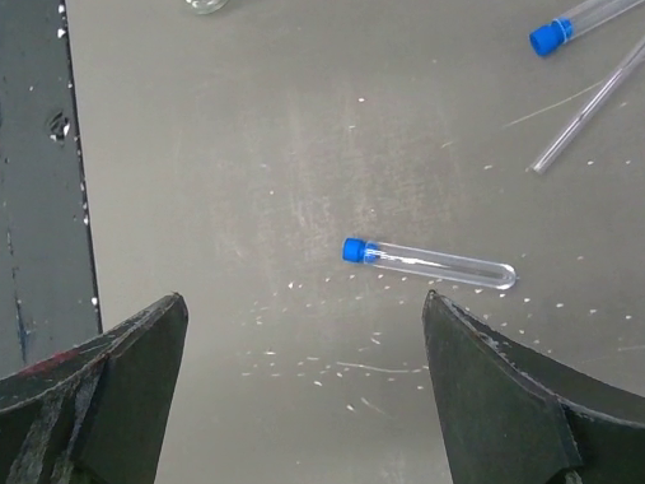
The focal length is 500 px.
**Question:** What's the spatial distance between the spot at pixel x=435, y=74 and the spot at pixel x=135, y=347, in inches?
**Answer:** approximately 8.7in

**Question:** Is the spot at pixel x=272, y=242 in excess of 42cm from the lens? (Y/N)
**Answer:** N

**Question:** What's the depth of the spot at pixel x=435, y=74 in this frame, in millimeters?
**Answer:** approximately 268mm

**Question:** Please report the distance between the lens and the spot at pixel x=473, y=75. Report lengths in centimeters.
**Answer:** approximately 26.2cm

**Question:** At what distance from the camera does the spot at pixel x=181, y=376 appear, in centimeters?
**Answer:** approximately 30.4cm

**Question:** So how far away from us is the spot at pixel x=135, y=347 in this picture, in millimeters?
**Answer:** approximately 106mm

